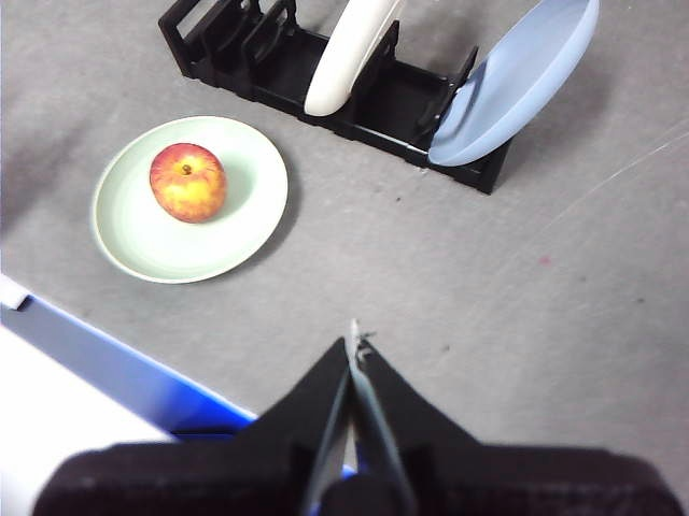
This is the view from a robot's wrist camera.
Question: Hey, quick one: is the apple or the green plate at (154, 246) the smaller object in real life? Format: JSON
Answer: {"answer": "apple"}

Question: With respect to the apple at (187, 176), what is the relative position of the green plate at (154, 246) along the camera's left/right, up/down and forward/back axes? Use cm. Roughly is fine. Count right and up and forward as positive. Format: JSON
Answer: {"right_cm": -5, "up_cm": -6, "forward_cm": 4}

